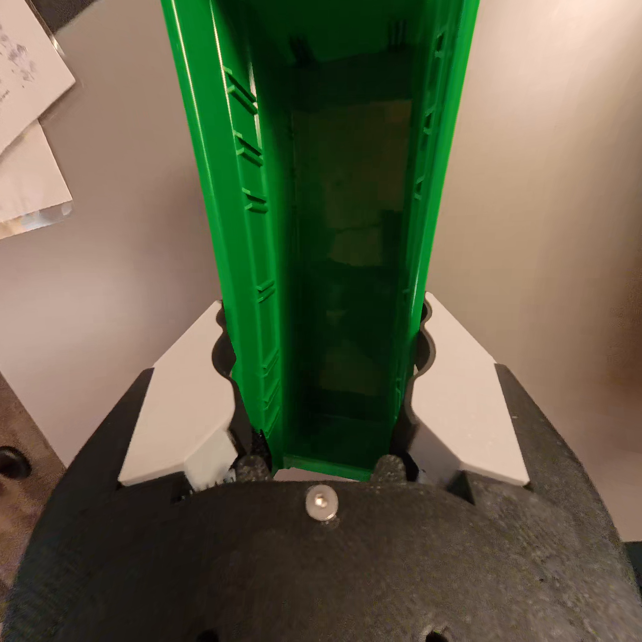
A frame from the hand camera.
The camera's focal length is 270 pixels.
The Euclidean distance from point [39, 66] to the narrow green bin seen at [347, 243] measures 0.28 metres.
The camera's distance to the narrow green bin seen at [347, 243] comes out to 0.18 metres.
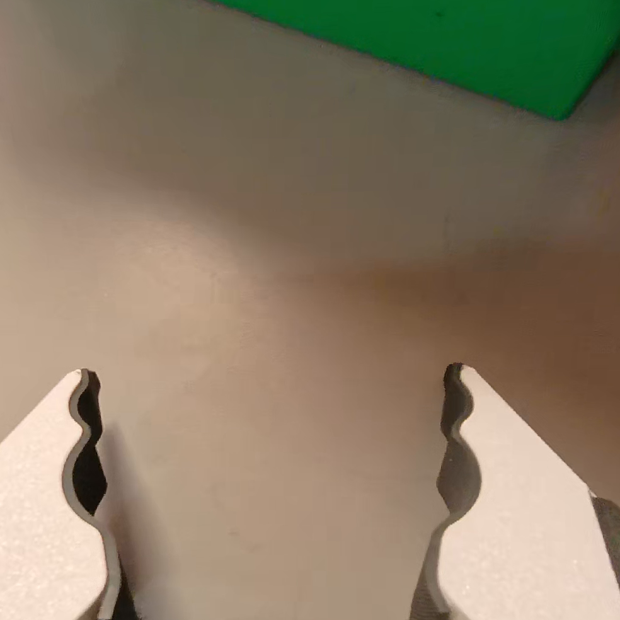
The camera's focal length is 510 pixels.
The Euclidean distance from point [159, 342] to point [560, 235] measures 0.13 metres.
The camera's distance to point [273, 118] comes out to 0.20 metres.
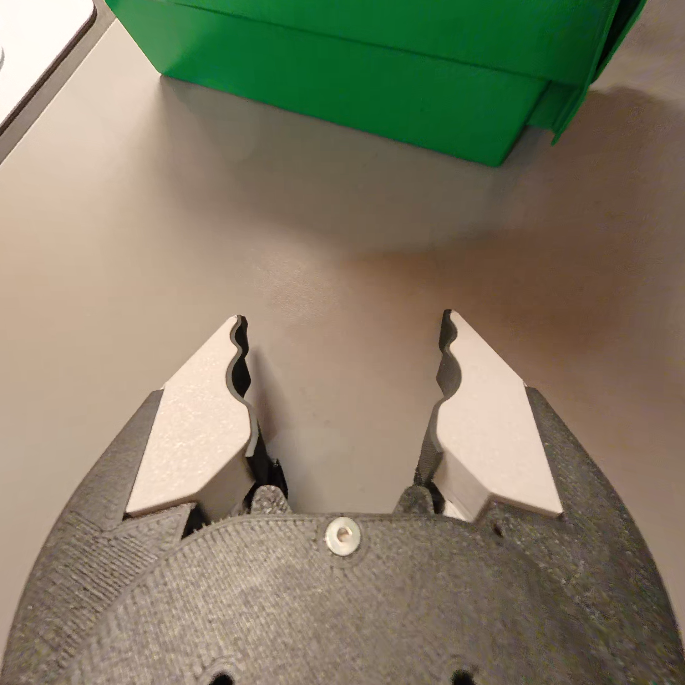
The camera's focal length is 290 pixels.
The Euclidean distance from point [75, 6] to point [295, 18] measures 0.29 metres.
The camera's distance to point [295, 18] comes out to 0.14 metres.
